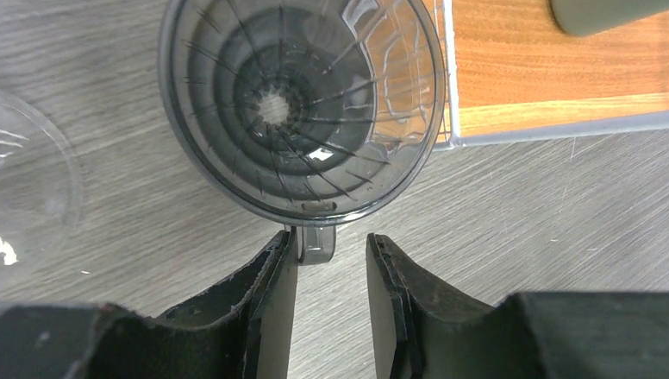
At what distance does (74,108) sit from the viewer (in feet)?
0.58

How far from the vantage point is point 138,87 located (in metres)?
0.18

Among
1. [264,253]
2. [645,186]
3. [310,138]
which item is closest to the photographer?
[264,253]

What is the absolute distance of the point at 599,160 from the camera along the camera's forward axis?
1.011 feet

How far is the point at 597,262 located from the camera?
1.037ft

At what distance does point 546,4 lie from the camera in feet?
0.85

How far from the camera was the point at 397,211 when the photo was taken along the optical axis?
24.1cm

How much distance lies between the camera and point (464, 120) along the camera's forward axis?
24.1 cm

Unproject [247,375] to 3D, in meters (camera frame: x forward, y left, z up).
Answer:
(0.066, 0.015, -0.033)

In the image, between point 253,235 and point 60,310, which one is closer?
point 60,310

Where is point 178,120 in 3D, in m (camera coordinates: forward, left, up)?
(0.128, 0.053, 0.024)

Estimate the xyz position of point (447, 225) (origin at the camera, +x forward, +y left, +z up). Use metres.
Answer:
(0.256, -0.078, -0.025)

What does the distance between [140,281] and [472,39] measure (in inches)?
9.54

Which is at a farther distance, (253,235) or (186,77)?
(253,235)

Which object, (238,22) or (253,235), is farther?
(253,235)

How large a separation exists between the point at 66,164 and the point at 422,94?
0.542ft

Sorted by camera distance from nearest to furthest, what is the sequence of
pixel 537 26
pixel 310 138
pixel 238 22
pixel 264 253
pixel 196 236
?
1. pixel 264 253
2. pixel 238 22
3. pixel 310 138
4. pixel 196 236
5. pixel 537 26

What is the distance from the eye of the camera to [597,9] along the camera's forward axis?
236 millimetres

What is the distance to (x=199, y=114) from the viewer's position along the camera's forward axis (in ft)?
0.46

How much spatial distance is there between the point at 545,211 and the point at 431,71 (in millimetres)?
200

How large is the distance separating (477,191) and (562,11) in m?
0.14

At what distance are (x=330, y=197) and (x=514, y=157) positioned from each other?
18.5 cm

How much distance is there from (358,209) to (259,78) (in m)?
0.07
